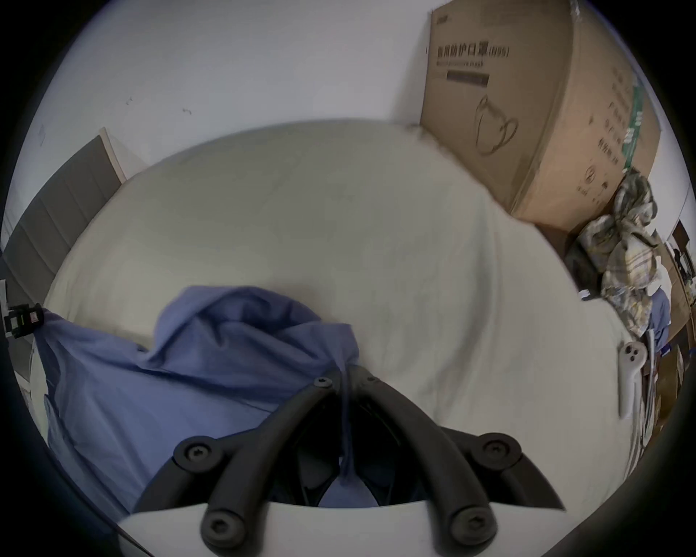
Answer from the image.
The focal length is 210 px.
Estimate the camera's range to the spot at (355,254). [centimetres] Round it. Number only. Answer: 19
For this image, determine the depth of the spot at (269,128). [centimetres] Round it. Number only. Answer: 56
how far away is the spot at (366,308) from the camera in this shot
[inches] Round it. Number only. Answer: 6
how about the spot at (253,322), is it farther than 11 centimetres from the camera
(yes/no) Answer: Yes.
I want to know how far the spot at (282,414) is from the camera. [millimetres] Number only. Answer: 62
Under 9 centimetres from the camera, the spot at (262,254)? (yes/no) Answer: No.
